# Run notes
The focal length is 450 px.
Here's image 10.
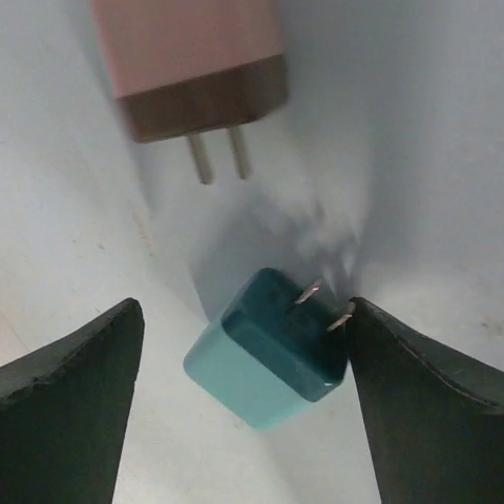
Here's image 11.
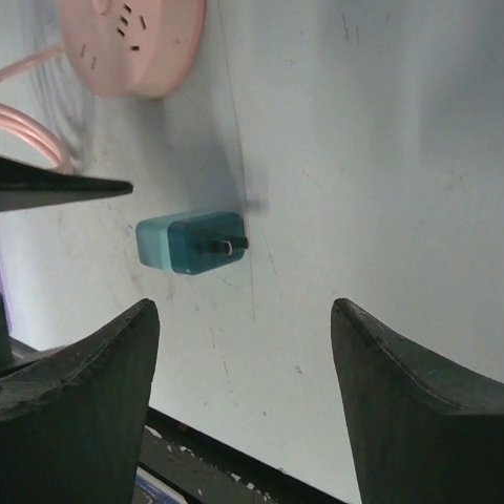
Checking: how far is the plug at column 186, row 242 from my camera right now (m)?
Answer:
Looks like 0.220 m.
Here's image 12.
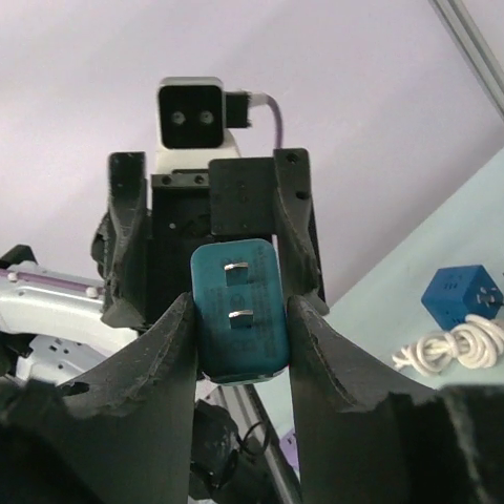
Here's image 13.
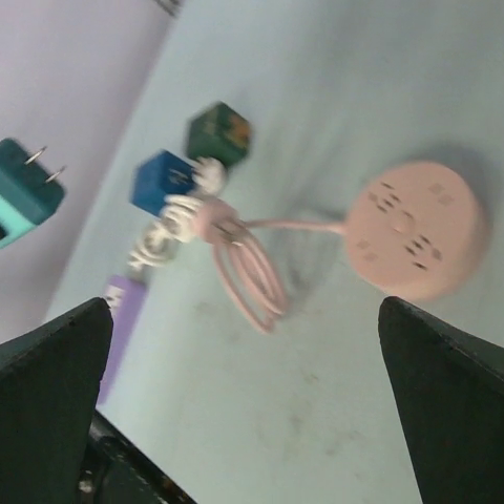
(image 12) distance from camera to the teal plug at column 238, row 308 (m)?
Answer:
I'd estimate 0.131 m.
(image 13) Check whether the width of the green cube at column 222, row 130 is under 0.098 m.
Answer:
Yes
